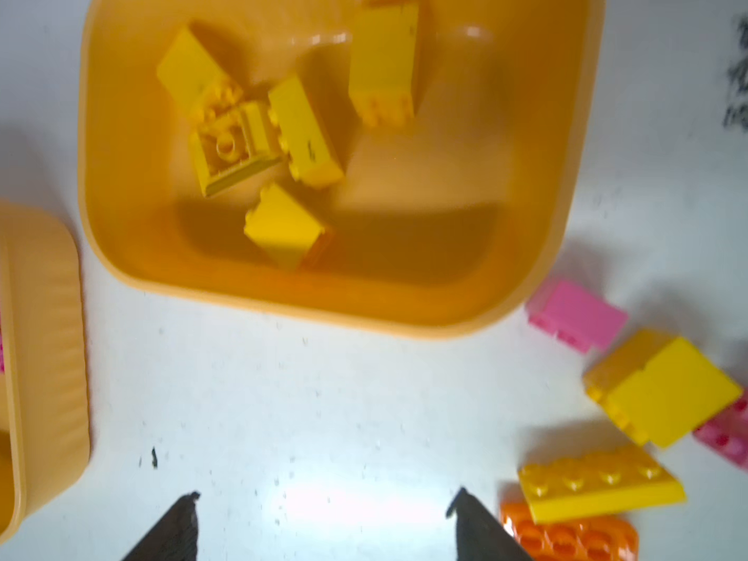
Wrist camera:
To tow the yellow block near 316,169 farther from the small yellow plastic cube brick near 656,386, which way should the robot drag it, right or left? Left
In which direction, rightward or leftward from the camera, would a sideways sweep of the yellow block near 316,169 bring it into contact with the small yellow plastic cube brick near 656,386? Rightward
Scanning the photo bottom row first and moving up, which gets encountered earlier, the yellow block near 316,169 or the small yellow plastic cube brick near 656,386? The small yellow plastic cube brick
